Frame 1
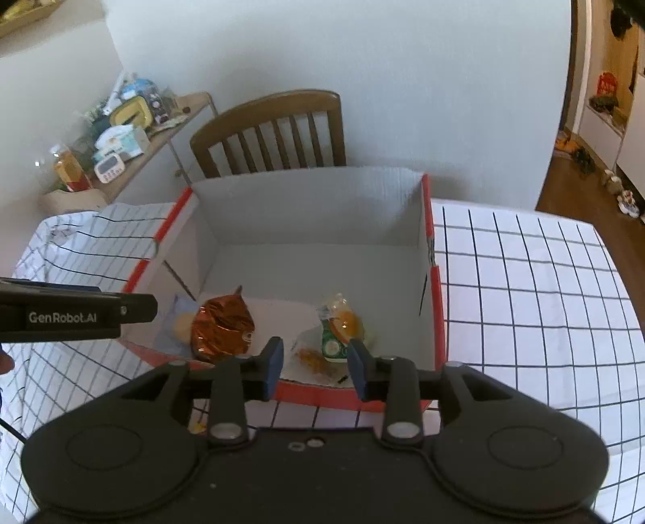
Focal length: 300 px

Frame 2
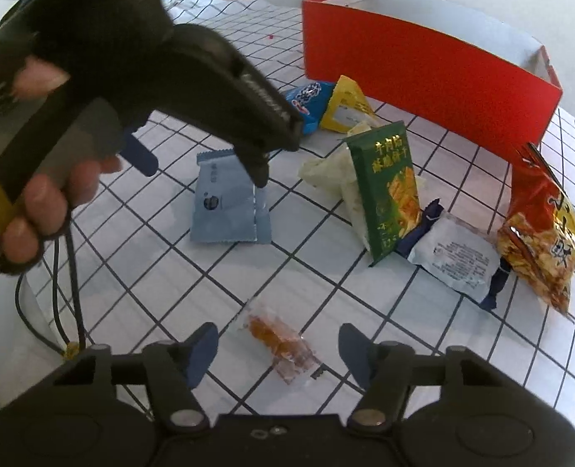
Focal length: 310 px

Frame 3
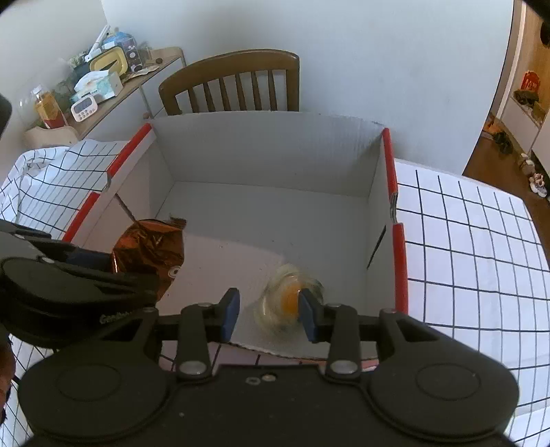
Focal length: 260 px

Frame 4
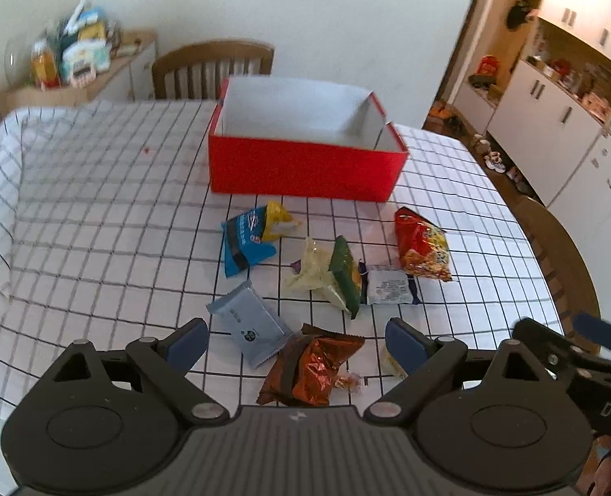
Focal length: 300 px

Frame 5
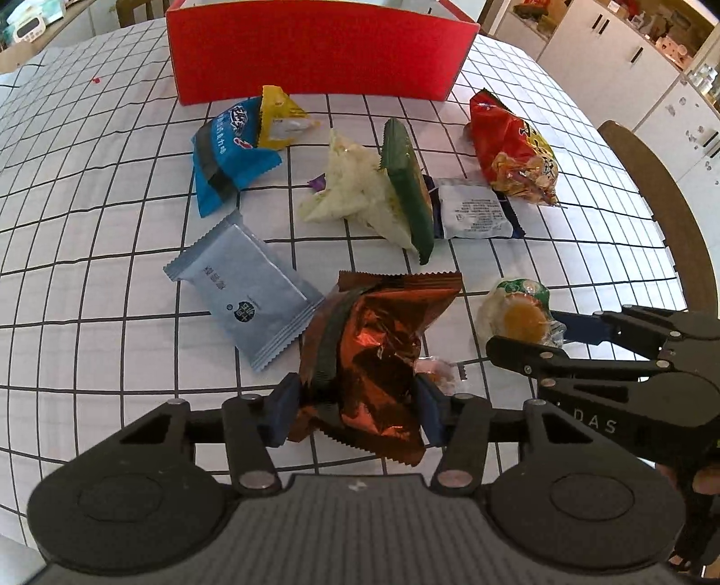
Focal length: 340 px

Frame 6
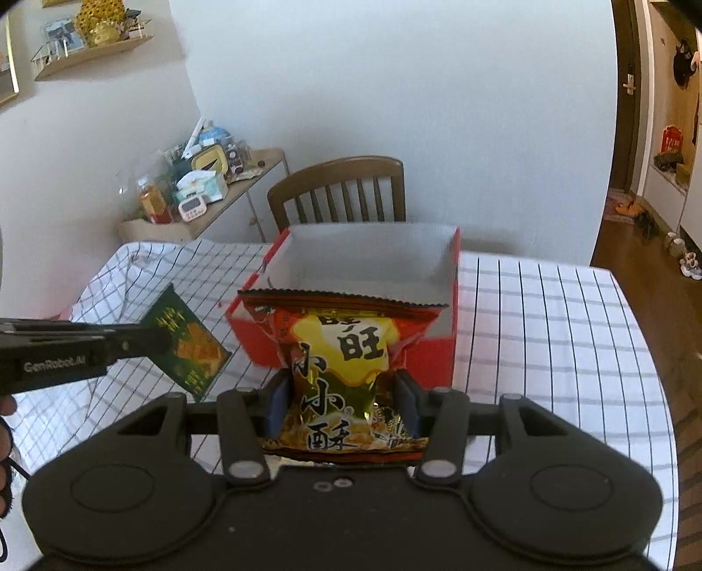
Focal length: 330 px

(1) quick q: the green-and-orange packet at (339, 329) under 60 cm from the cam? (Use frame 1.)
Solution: yes
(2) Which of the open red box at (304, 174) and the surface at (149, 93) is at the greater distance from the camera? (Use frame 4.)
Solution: the surface at (149, 93)
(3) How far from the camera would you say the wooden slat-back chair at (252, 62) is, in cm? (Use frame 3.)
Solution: 67.3 cm
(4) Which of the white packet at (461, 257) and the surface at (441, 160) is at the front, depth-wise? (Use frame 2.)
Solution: the white packet at (461, 257)
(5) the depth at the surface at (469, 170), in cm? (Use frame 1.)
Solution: 99.9 cm
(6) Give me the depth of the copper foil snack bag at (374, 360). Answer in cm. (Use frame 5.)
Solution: 13.2 cm
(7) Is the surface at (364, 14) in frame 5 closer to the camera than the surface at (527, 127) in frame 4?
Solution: yes
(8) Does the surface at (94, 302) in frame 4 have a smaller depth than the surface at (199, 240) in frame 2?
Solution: no
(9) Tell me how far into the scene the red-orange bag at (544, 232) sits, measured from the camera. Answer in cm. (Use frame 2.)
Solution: 14.9 cm
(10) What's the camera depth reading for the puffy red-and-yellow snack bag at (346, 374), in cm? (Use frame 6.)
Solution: 12.6 cm
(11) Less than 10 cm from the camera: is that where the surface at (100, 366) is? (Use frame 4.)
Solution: yes
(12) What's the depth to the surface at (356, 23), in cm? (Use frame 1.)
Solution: 65.6 cm
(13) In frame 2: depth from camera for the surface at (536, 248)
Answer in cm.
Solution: 14.9 cm
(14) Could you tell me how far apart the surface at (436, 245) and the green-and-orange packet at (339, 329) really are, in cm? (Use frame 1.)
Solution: 17.7 cm
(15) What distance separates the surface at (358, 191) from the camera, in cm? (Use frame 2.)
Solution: 18.9 cm
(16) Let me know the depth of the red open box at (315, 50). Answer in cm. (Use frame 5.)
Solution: 23.2 cm
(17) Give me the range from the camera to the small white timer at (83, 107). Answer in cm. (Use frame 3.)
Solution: 51.4 cm
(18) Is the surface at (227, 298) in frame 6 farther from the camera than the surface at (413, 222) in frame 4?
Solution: yes
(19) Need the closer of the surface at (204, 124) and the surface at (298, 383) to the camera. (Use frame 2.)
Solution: the surface at (204, 124)
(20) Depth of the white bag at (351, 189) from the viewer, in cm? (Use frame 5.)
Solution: 19.3 cm
